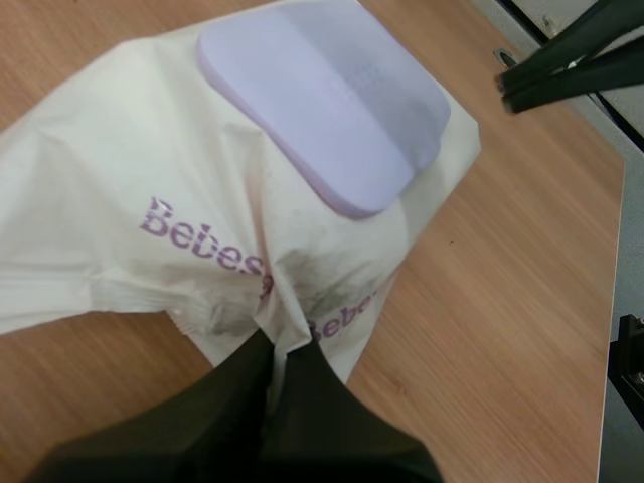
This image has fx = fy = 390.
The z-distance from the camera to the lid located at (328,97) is 12.5 cm.
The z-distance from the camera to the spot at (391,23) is 40.8 cm.
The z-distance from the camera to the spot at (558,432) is 22.3 cm.
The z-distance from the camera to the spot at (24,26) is 18.9 cm.
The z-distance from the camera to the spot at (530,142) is 43.7 cm.
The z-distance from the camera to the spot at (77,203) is 10.5 cm.
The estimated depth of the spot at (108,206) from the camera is 10.4 cm.
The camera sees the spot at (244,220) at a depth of 10.8 cm.
